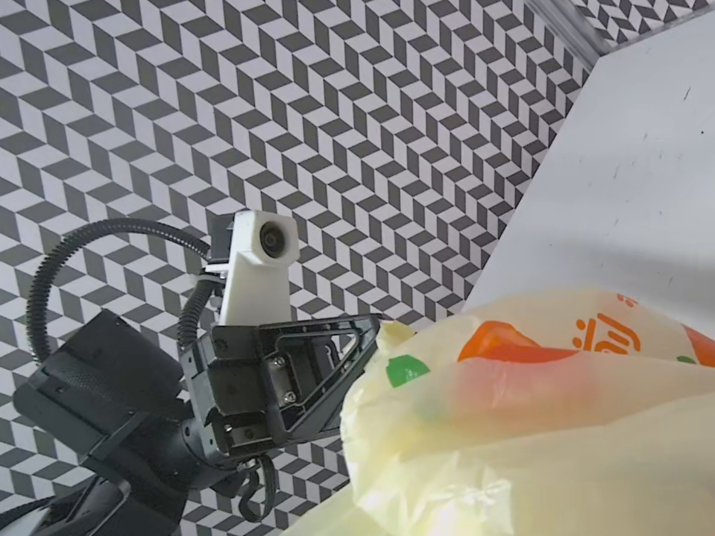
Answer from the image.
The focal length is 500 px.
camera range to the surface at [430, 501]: 11.7 cm.
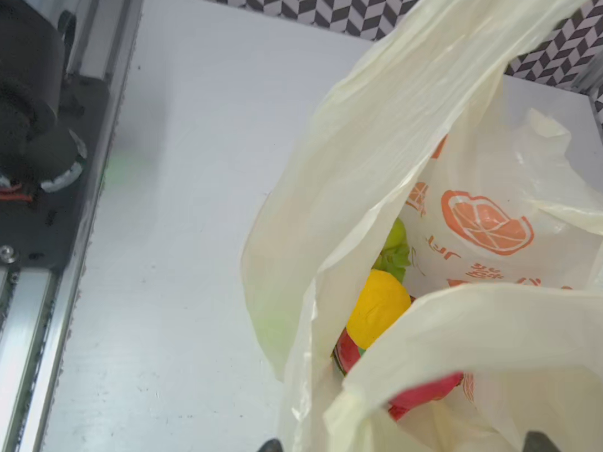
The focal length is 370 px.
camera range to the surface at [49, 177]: 40.5 cm.
